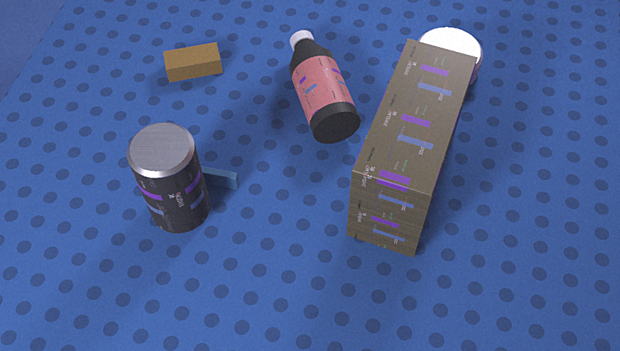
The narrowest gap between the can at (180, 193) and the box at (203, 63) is 157 mm.
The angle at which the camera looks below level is 57 deg.
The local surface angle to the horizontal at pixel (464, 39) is 0 deg.
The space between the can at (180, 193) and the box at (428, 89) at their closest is 154 mm.
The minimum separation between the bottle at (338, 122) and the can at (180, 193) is 137 mm.
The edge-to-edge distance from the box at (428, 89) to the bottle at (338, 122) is 30 mm.
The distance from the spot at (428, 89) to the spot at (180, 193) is 270 mm.
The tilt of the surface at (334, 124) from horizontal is 90 deg.
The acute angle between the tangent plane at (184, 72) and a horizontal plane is 90 deg.
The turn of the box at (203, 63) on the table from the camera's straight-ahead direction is 77 deg.
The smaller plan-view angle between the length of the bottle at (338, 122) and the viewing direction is 16 deg.
